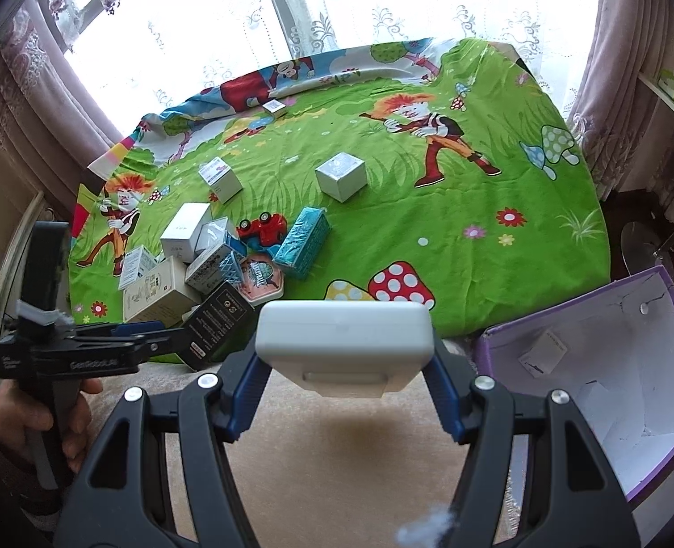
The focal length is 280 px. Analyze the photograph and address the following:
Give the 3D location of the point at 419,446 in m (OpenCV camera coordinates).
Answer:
(0.045, 0.099, 0.128)

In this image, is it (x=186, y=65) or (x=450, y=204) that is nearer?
(x=450, y=204)

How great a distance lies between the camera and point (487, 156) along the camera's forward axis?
302 millimetres

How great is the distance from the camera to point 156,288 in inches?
10.11

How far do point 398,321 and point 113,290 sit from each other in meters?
0.480

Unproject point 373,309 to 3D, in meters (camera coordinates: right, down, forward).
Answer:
(0.012, 0.012, 0.091)

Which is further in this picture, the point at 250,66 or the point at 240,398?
the point at 250,66

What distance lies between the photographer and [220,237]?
0.291 m

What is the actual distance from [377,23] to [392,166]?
0.473 metres

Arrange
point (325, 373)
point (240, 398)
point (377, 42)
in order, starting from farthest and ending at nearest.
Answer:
point (377, 42), point (325, 373), point (240, 398)

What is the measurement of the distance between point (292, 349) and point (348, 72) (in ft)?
1.990

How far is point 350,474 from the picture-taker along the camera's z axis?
11.7 centimetres

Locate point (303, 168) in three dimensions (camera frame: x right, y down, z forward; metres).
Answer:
(-0.047, -0.147, 0.364)

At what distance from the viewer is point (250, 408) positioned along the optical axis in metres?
0.083

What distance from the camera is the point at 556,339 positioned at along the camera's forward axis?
9.46 inches

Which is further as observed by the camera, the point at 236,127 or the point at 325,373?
the point at 236,127

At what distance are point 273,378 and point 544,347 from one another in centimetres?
28.8

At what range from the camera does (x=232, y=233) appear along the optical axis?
12.25 inches

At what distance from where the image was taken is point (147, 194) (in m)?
0.473

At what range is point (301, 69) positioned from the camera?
514mm

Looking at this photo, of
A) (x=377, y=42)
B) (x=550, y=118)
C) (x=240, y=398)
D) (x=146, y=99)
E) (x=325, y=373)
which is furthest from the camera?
(x=146, y=99)

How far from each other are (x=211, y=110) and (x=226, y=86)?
0.236 ft

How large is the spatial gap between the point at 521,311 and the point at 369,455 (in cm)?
18.3
